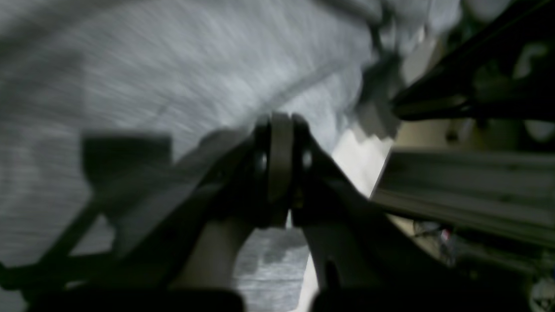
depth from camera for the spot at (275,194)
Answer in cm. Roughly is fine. 10 centimeters
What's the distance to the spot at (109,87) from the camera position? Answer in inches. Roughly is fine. 6 inches
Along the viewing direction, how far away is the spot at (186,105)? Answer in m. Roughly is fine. 0.16 meters
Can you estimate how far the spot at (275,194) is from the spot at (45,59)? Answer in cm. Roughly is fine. 13 centimeters
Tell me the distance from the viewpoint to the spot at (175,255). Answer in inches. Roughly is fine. 2 inches
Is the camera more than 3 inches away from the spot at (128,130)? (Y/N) Y
